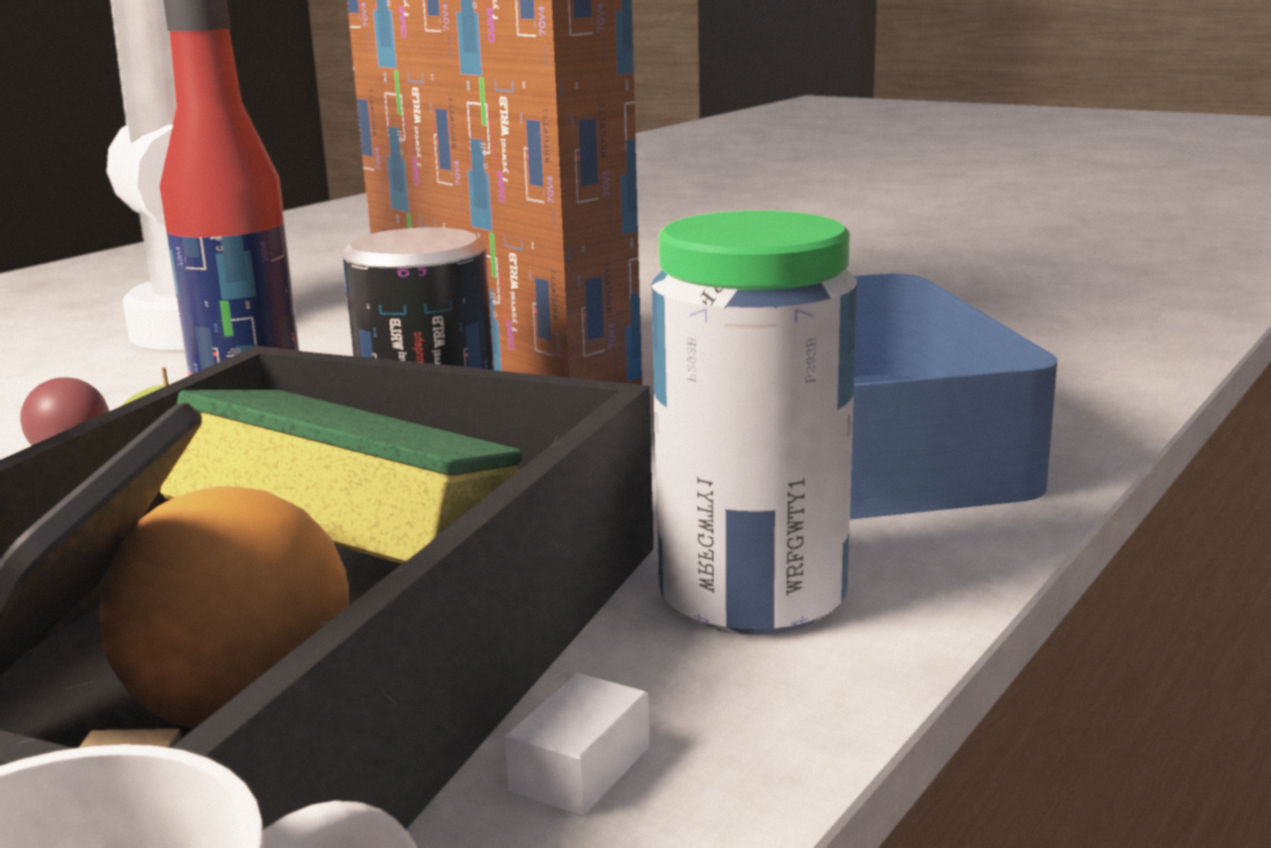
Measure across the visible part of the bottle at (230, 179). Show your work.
True size ~ 5.8 cm
Edges: (160, 190), (276, 172)
Apparent size = sqrt((276 - 160)**2 + (190 - 172)**2) = 117 px
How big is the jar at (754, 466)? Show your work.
True size ~ 16.0 cm
Edges: (754, 211), (754, 634)
Apparent size = 634 - 211 = 423 px
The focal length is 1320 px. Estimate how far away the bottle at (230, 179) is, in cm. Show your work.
Distance = focal length * true size / apparent size = 1320 * 5.8 / 117 = 65.4 cm
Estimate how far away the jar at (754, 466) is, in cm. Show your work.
Distance = focal length * true size / apparent size = 1320 * 16.0 / 423 = 49.9 cm
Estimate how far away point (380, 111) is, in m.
0.749
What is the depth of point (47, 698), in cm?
46.7
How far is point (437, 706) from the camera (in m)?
0.406
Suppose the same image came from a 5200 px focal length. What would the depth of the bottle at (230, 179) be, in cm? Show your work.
Distance = focal length * true size / apparent size = 5200 * 5.8 / 117 = 257.8 cm
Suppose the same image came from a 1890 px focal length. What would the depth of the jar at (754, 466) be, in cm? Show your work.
Distance = focal length * true size / apparent size = 1890 * 16.0 / 423 = 71.5 cm
